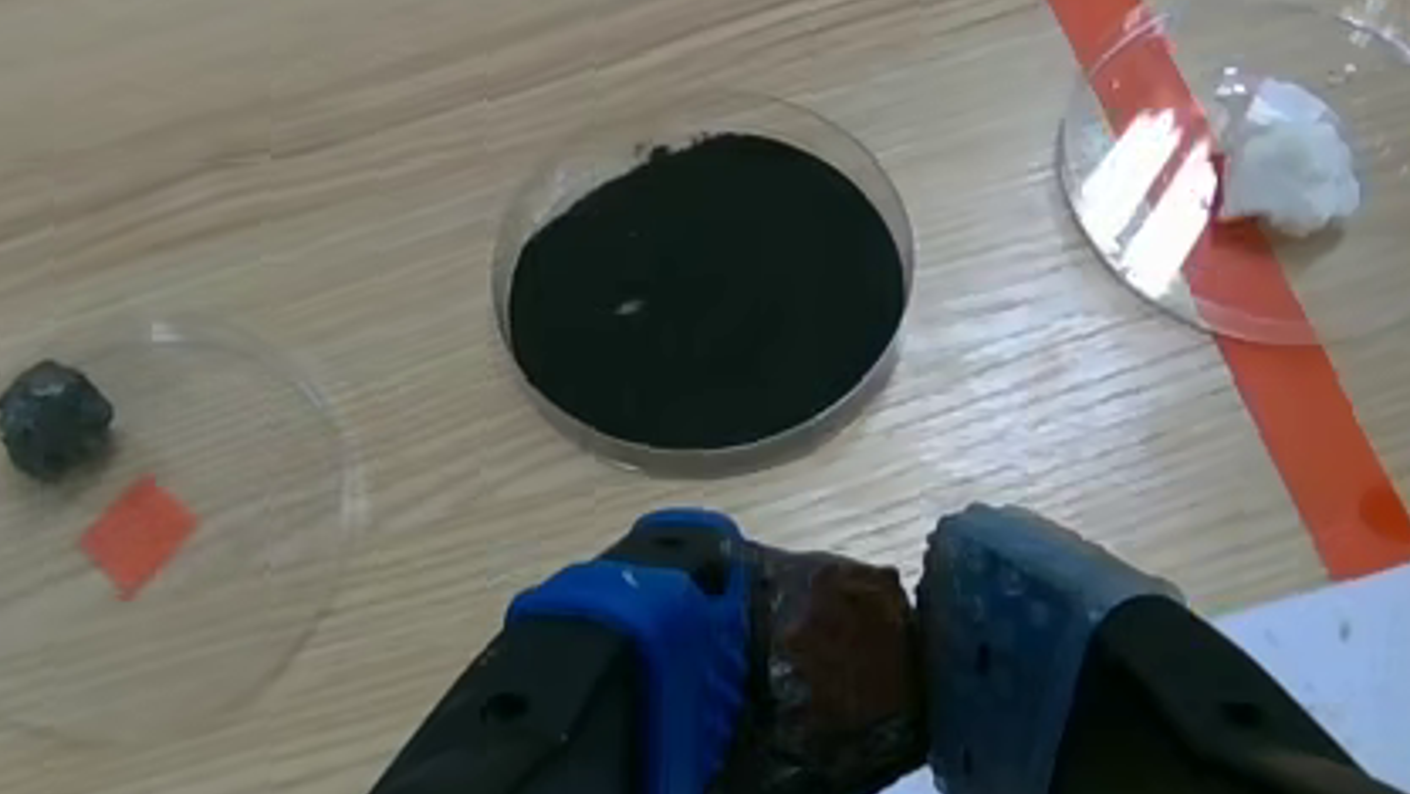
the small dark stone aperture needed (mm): 22
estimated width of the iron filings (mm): 83
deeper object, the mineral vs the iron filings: iron filings
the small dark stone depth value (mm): 268
